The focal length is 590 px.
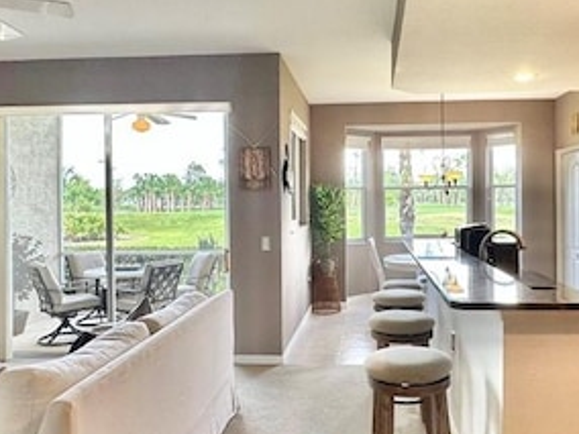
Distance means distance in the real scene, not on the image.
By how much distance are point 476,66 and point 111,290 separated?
12.9ft

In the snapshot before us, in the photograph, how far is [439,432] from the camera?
248cm

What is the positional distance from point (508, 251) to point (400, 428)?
139cm

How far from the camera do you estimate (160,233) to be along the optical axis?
5.76 m

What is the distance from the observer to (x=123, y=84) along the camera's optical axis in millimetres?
5351

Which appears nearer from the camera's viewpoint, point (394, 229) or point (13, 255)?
point (13, 255)

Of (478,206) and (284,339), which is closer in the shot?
(284,339)

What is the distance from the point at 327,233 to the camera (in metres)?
7.61

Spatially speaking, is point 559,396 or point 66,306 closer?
point 559,396

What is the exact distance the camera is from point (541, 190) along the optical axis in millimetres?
7350

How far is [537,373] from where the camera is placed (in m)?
2.17

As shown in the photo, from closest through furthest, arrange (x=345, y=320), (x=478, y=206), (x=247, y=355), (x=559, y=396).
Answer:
1. (x=559, y=396)
2. (x=247, y=355)
3. (x=345, y=320)
4. (x=478, y=206)

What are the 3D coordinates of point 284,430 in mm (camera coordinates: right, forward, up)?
(-16, 3645, -1296)

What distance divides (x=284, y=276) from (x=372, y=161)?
370 centimetres

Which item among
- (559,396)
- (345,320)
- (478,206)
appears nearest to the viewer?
(559,396)

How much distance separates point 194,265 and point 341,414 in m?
2.29

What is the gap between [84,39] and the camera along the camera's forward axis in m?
4.79

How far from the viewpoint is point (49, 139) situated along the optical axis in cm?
588

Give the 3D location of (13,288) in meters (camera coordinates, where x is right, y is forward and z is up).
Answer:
(-2.53, 5.76, -0.65)

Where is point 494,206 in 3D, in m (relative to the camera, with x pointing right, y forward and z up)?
(2.88, 8.03, 0.15)

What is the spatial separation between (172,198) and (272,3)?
2466 millimetres

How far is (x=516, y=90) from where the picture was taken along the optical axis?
16.4ft

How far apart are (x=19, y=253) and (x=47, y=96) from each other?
156cm
